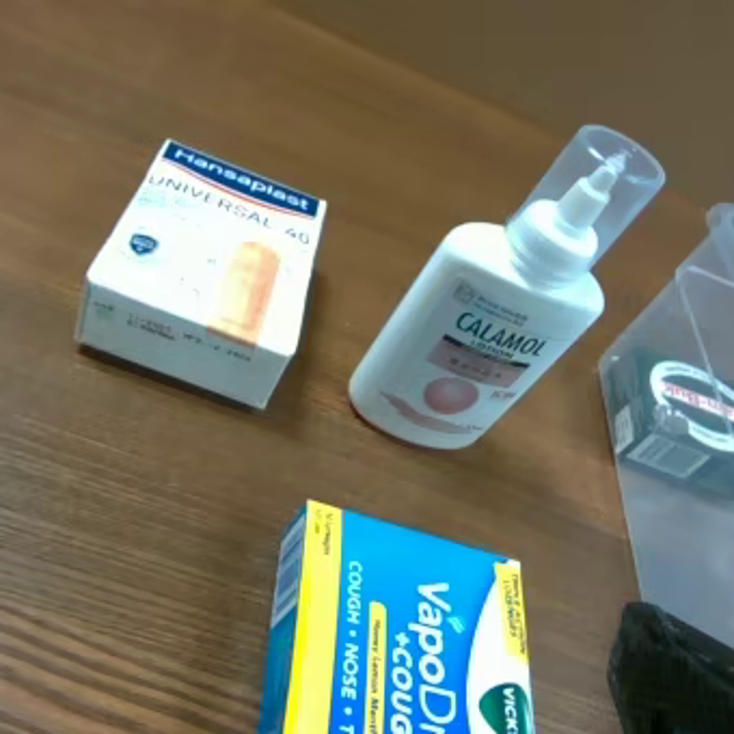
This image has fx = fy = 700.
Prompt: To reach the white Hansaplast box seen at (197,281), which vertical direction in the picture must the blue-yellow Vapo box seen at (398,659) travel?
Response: up

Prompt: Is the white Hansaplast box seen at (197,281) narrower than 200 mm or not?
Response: yes

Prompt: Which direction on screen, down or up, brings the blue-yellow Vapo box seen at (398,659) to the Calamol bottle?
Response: up

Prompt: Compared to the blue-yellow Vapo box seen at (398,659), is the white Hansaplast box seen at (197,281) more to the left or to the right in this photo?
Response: left

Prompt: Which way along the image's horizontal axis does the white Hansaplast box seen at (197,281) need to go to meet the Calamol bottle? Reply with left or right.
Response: right

